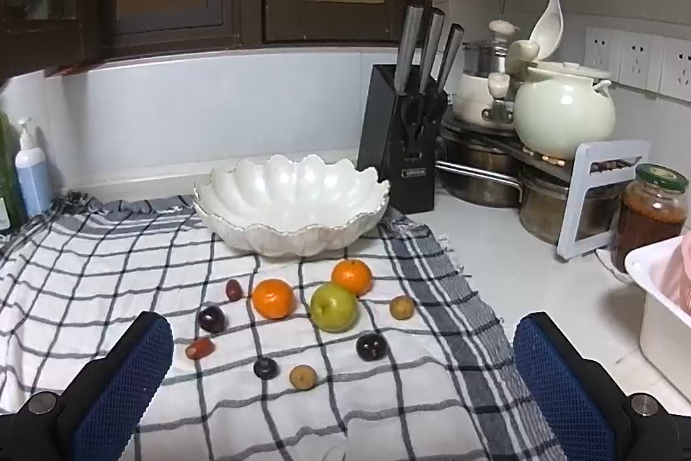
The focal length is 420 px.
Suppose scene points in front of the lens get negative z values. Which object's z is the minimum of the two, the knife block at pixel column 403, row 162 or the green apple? the knife block
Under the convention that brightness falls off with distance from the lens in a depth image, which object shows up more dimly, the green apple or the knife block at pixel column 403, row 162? the knife block
